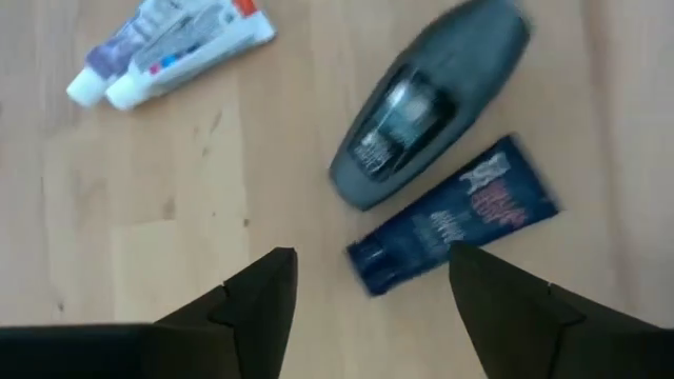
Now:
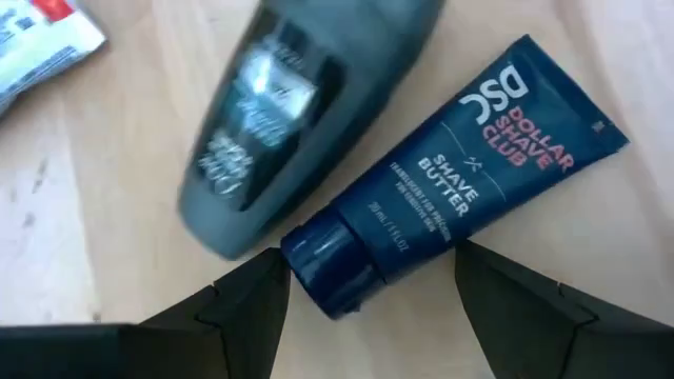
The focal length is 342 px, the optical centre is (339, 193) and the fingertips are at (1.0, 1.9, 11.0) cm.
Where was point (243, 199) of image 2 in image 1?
[383, 176]
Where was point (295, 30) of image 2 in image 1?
[422, 76]
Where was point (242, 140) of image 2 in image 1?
[385, 142]
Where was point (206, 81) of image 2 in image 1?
[343, 77]
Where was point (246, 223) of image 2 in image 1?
[380, 190]
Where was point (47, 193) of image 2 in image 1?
[221, 134]
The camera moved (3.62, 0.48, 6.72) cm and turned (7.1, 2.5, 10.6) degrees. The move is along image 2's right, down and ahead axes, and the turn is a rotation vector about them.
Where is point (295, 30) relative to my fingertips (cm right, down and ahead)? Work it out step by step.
In image 1: (422, 76)
Lens distortion: small
Corrected for the turn = (422, 76) rotated by (-7.1, -2.5, -10.6) degrees = (386, 111)
Disparity in x = 386 - 295 = 91 px
Pixels from centre = 386 - 339 = 47 px
Depth = (focal length * move right - pixels from centre * move ahead) / disparity = (342 * 3.62 - 47 * 6.72) / 91 = (1238.04 - 315.84) / 91 = 922.2 / 91 = 10.1 cm
Right of the camera = (x - centre x) * depth / focal length = (295 - 339) * 10.1 / 342 = -1.3 cm
Down from the camera = (y - centre y) * depth / focal length = (30 - 193) * 10.1 / 342 = -4.8 cm
Offset = (right, down, depth) - fingertips = (-1.3, -4.8, 10.1) - (1.0, 1.9, 11.0) = (-2.3, -6.7, -0.9) cm
Between the fingers? no
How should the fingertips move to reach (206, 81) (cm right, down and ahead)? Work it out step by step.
In image 1: (343, 77)
Lens distortion: small
Corrected for the turn = (343, 77) rotated by (-7.1, -2.5, -10.6) degrees = (311, 125)
Disparity in x = 311 - 206 = 105 px
Pixels from centre = 311 - 339 = -28 px
Depth = (focal length * move right - pixels from centre * move ahead) / disparity = (342 * 3.62 - (-28) * 6.72) / 105 = (1238.04 - (-188.16)) / 105 = 1426.2 / 105 = 13.6 cm
Right of the camera = (x - centre x) * depth / focal length = (206 - 339) * 13.6 / 342 = -5.3 cm
Down from the camera = (y - centre y) * depth / focal length = (81 - 193) * 13.6 / 342 = -4.5 cm
Offset = (right, down, depth) - fingertips = (-5.3, -4.5, 13.6) - (1.0, 1.9, 11.0) = (-6.3, -6.4, 2.6) cm
Between the fingers? no
